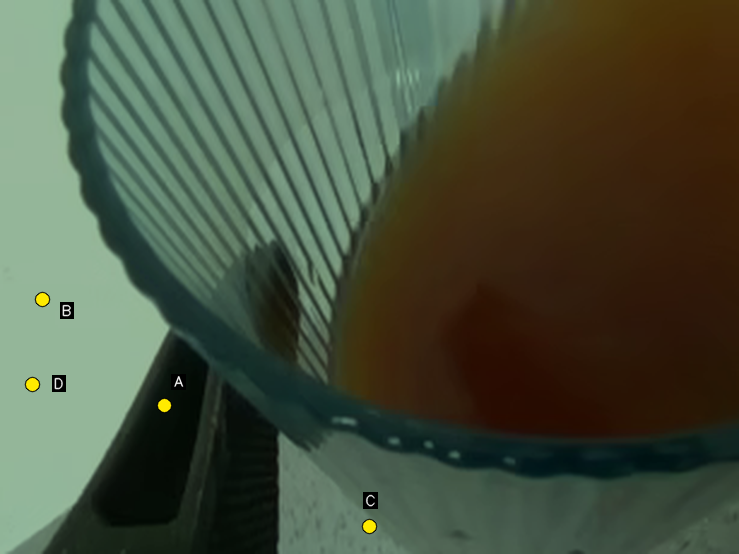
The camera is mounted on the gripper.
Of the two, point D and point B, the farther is point D.
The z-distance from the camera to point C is thirty-six centimetres.
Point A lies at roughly nine centimetres from the camera.
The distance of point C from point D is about twenty-one centimetres.
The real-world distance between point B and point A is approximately thirty-two centimetres.
